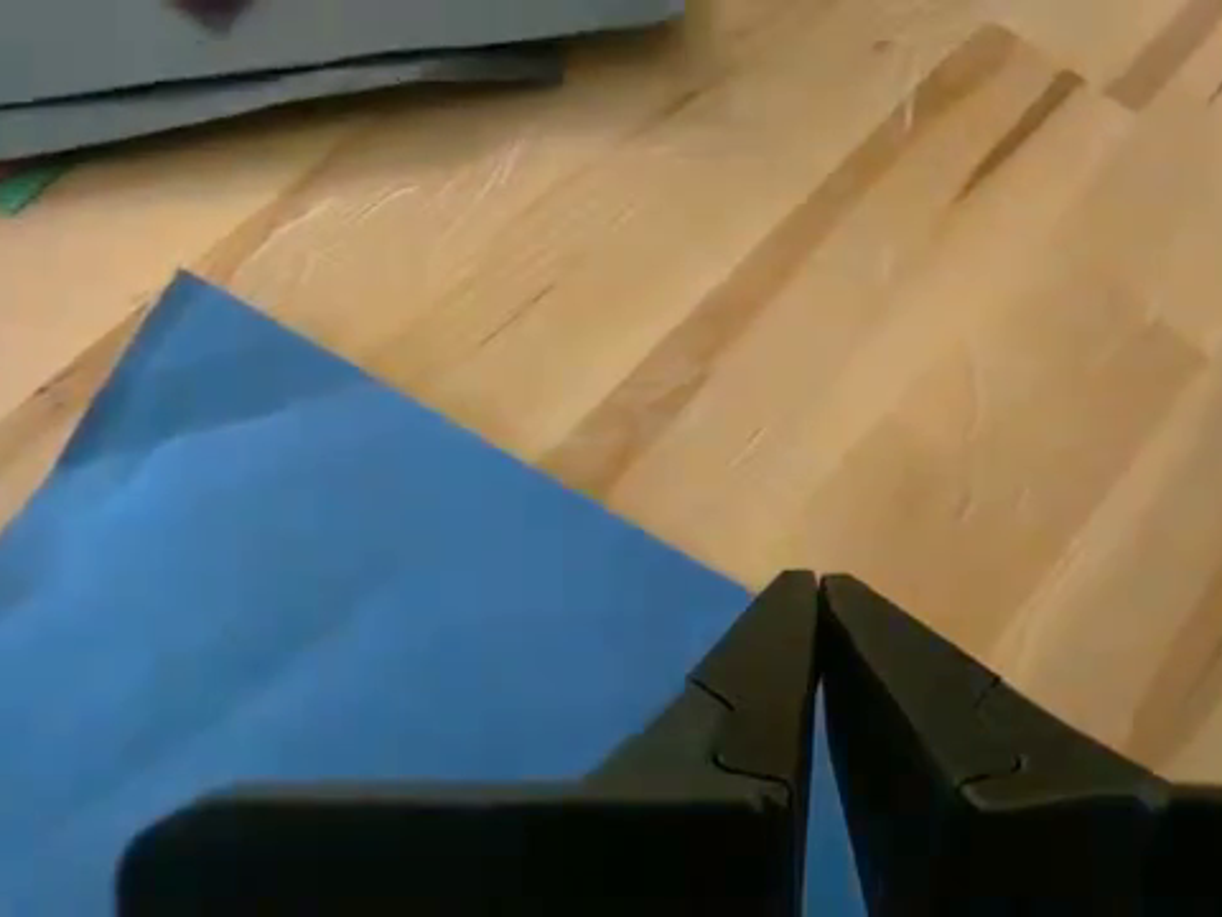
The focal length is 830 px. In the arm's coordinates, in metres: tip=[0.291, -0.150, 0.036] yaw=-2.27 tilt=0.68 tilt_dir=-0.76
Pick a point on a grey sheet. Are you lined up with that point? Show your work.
Grey sheet: at (3, 52)
Where the gripper would land if lowered vertically: (776, 650)
Offset right in the image ≈ -0.171 m
Offset up in the image ≈ 0.128 m
Image right, in the arm's axes = (cos(yaw), sin(yaw)) = (cos(-2.27), sin(-2.27)) = (-0.644, -0.765)
Image up, in the arm's axes = (-sin(yaw), cos(yaw)) = (0.765, -0.644)
Move = offset right × image right + offset up × image up = -0.171 × (-0.644, -0.765) + 0.128 × (0.765, -0.644) = (0.208, 0.048) m
Target = tip + move = (0.291, -0.150) + (0.208, 0.048) = (0.499, -0.102) m
Distance to move = √(0.208² + 0.048²) = 0.213 m
Lined up (within 0.02 m)? 0.213 ≥ 0.02, so no
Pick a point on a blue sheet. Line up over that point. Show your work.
Blue sheet: at (294, 594)
Where the gripper would land if lowered vertically: (776, 650)
Offset right in the image ≈ -0.090 m
Offset up in the image ≈ 0.009 m
Image right, in the arm's axes = (cos(yaw), sin(yaw)) = (cos(-2.27), sin(-2.27)) = (-0.644, -0.765)
Image up, in the arm's axes = (-sin(yaw), cos(yaw)) = (0.765, -0.644)
Move = offset right × image right + offset up × image up = -0.090 × (-0.644, -0.765) + 0.009 × (0.765, -0.644) = (0.065, 0.063) m
Target = tip + move = (0.291, -0.150) + (0.065, 0.063) = (0.356, -0.087) m
Distance to move = √(0.065² + 0.063²) = 0.091 m
Lined up before the move (within 0.02 m)? 0.091 ≥ 0.02, so no
